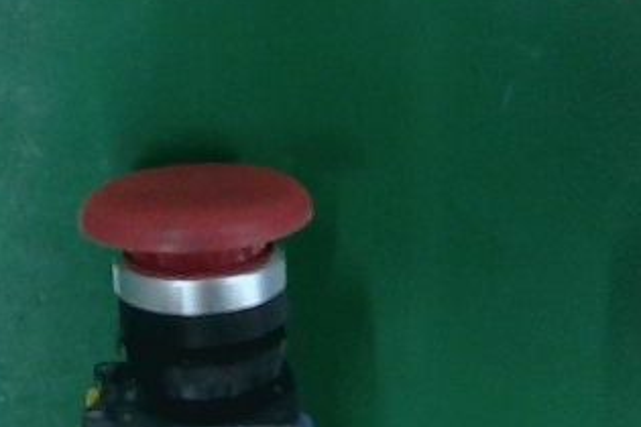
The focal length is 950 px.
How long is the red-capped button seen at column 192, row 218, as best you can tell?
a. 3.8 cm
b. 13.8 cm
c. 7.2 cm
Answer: a
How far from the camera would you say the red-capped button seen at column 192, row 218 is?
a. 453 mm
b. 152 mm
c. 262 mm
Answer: b
